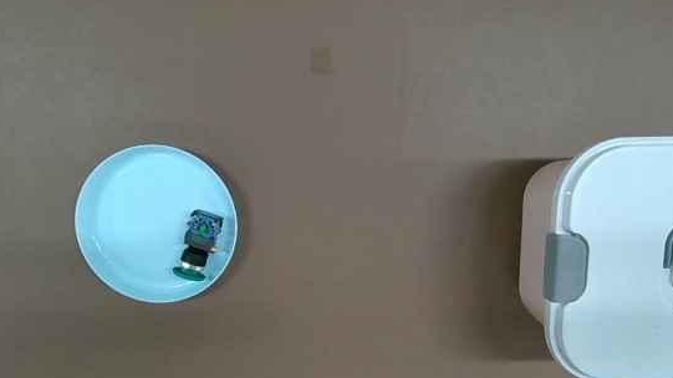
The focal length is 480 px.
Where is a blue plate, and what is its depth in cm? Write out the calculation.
Pixel: (138, 198)
Opposite edges: (98, 166), (213, 281)
Size in the image = √((213 - 98)² + (281 - 166)²) = 163 px
Actual size ≈ 18.5 cm
Depth = focal length · actual size / size in the image = 480 · 18.5 / 163 = 54.5 cm
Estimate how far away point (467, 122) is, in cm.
57.1
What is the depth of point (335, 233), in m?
0.58
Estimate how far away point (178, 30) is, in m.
0.54
